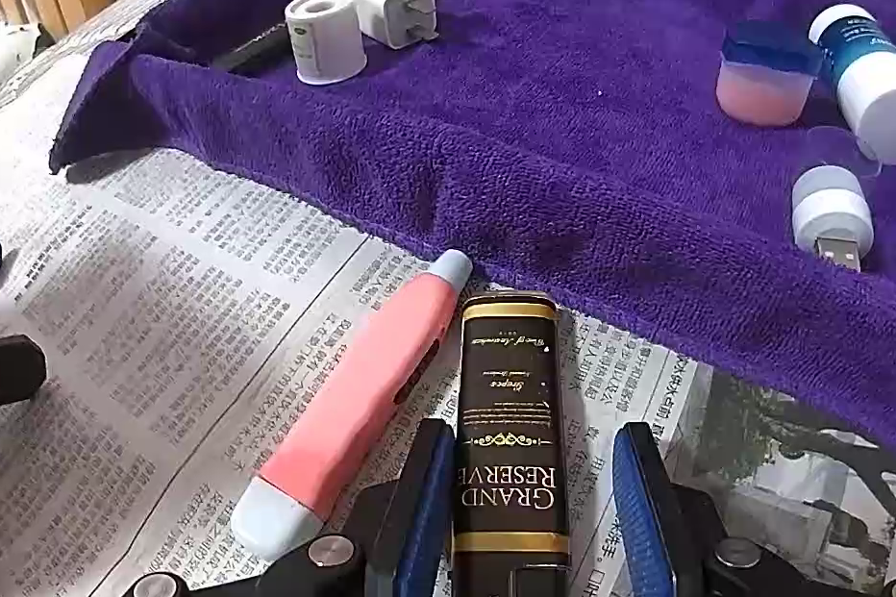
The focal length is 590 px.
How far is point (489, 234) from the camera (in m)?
0.144
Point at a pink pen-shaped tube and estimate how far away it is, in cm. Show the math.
Position in the image: (360, 401)
Endpoints: (324, 381), (387, 424)
Apparent span = √((387 - 324)² + (424 - 381)²) = 76 px
Actual span ≈ 1.7 cm
Distance from the camera = focal length × actual span / apparent span = 590 × 1.7 / 76 = 13.2 cm
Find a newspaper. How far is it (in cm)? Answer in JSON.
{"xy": [157, 310], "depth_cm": 15.0}
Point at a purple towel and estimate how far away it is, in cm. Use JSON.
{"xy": [569, 136], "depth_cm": 19.1}
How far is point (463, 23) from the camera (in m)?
0.247
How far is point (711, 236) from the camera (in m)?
0.118
